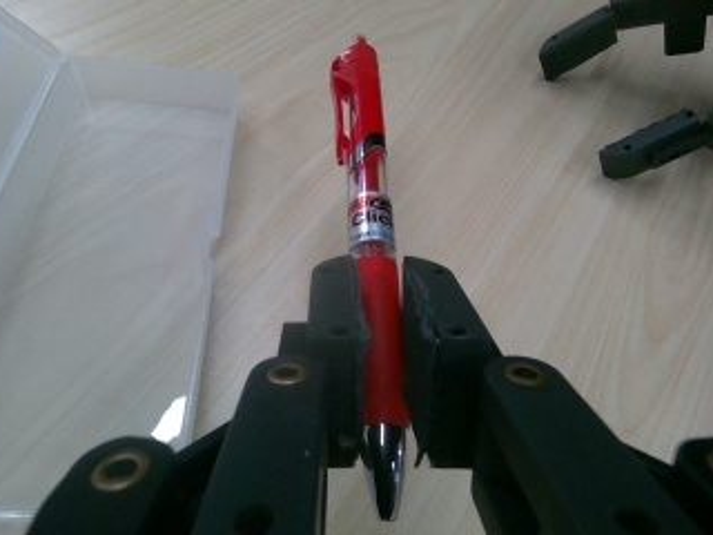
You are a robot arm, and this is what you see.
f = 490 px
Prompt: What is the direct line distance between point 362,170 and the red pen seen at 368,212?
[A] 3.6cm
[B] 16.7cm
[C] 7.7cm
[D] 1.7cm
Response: [D] 1.7cm

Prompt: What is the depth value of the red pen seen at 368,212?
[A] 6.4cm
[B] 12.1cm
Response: [B] 12.1cm

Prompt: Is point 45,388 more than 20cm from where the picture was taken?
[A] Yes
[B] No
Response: [B] No

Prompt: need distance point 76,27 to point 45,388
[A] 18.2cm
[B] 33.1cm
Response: [A] 18.2cm

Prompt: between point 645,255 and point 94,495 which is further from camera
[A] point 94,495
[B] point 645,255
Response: [B] point 645,255

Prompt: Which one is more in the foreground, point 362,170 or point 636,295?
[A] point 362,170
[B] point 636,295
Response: [A] point 362,170

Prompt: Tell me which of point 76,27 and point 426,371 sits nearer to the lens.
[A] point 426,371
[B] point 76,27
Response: [A] point 426,371

